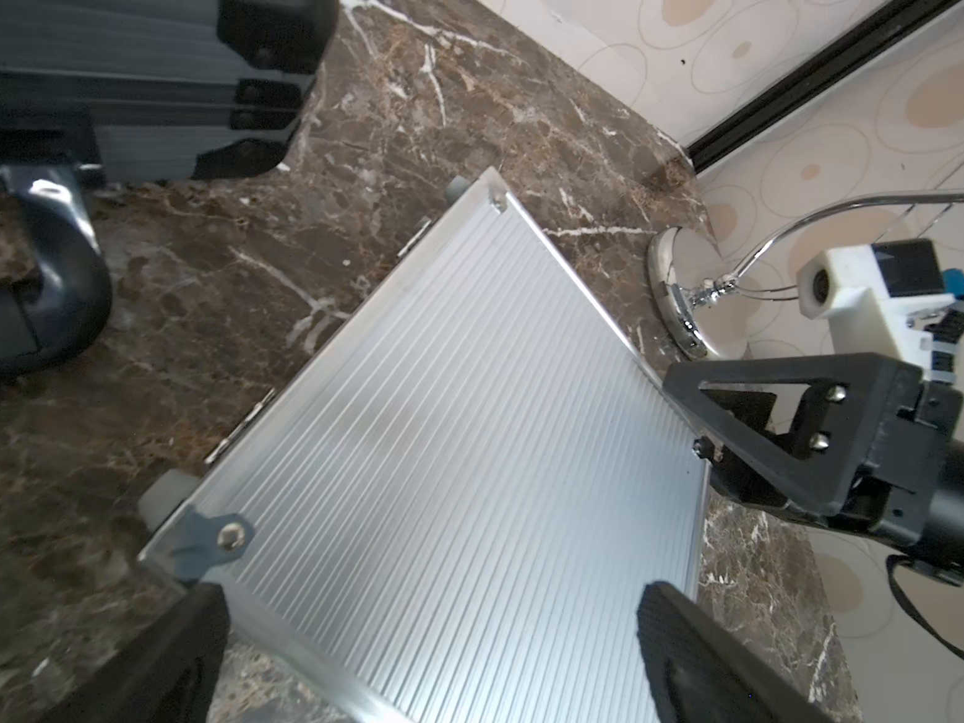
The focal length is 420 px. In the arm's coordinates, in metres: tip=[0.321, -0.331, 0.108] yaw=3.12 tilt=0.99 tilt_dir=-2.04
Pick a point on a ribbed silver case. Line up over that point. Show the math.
Ribbed silver case: pixel (463, 483)
Where the gripper would land: (325, 586)
Error right in the picture ≈ 0.056 m
Error up in the picture ≈ 0.036 m
Picture right, in the arm's axes = (cos(yaw), sin(yaw)) = (cos(3.12), sin(3.12)) = (-1.000, 0.022)
Picture up, in the arm's axes = (-sin(yaw), cos(yaw)) = (-0.022, -1.000)
Move = error right × picture right + error up × picture up = 0.056 × (-1.000, 0.022) + 0.036 × (-0.022, -1.000) = (-0.057, -0.035) m
Target = tip + move = (0.321, -0.331) + (-0.057, -0.035) = (0.264, -0.366) m
Distance to move = √((-0.057)² + (-0.035)²) = 0.067 m
Lined up already (within 0.02 m)? 0.067 ≥ 0.02, so no
